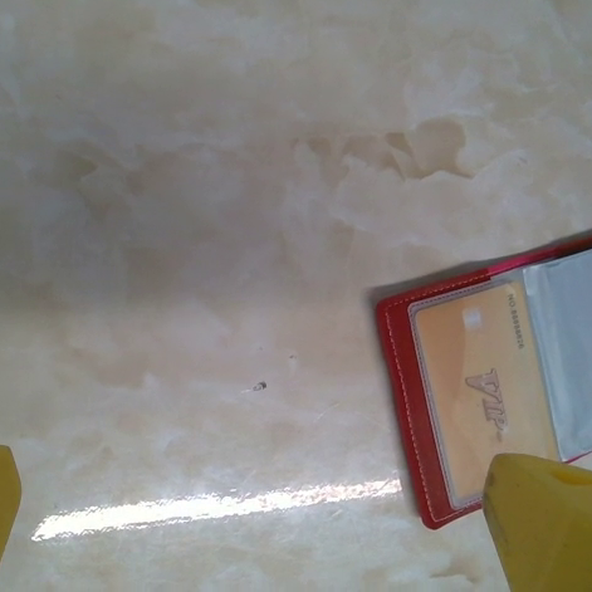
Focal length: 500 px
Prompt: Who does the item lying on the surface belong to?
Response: The photo doesn't show who owns it, so I can't tell.

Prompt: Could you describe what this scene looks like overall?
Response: An open red holder with light stitching lies on a glossy, cream marble-patterned surface, with a gold-toned card in one clear pocket. Yellow gripper fingers poke in at the lower left and lower right edges. The rest of the surface is mostly bare apart from a small dark mark.

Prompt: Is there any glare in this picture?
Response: Yes, a bright streak near the bottom.

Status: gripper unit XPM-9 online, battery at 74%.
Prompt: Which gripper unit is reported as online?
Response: The gripper unit reported online is XPM-9.

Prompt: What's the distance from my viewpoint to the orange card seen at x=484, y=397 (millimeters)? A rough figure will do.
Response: 216 mm.

